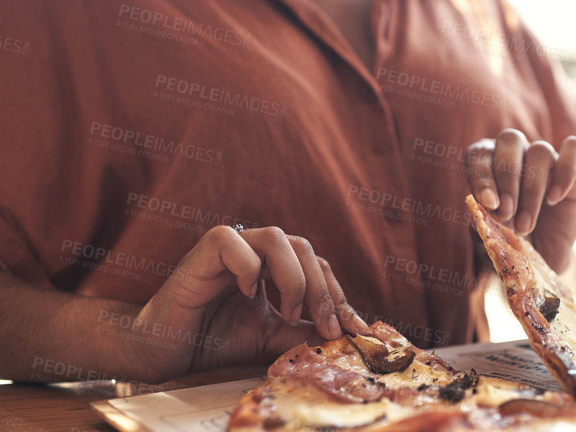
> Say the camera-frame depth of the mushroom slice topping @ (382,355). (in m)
0.558 m, roughly.
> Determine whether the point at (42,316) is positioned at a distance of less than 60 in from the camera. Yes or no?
Yes.
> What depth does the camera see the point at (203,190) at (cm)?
Depth: 65.3 cm.
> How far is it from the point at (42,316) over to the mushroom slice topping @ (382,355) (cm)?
~23.5 cm
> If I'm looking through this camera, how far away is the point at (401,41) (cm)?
Close to 77.3 cm.
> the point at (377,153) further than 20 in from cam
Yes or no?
Yes.
